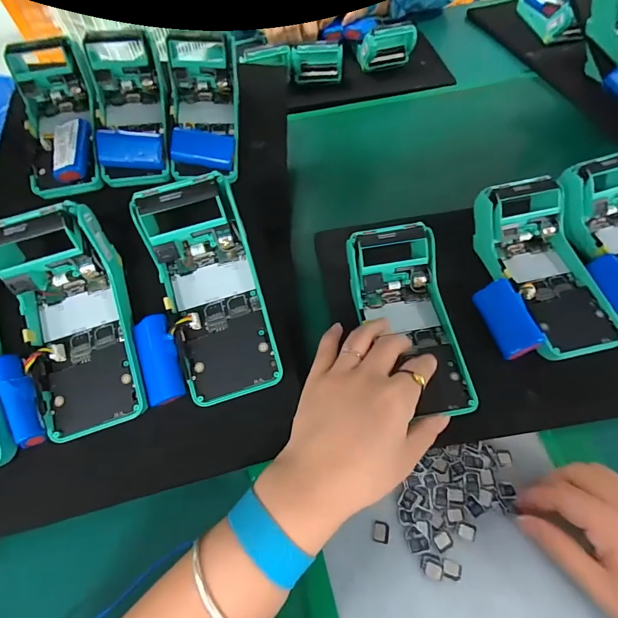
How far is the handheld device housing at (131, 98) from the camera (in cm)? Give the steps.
Edges: (121, 29), (141, 185)
Actual span ≈ 18.0 cm
Apparent span = √((141 − 121)² + (185 − 29)²) = 157 px
Focal length ≈ 370 px
Distance = focal length × actual span ÷ apparent span = 370 × 18.0 ÷ 157 = 42.4 cm
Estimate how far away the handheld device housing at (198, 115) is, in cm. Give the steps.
Edges: (201, 31), (206, 173)
Actual span ≈ 16.2 cm
Apparent span = √((206 − 201)² + (173 − 31)²) = 142 px
Distance = focal length × actual span ÷ apparent span = 370 × 16.2 ÷ 142 = 42.2 cm
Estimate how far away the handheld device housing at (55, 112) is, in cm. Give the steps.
Edges: (42, 39), (73, 196)
Actual span ≈ 18.0 cm
Apparent span = √((73 − 42)² + (196 − 39)²) = 160 px
Distance = focal length × actual span ÷ apparent span = 370 × 18.0 ÷ 160 = 41.6 cm
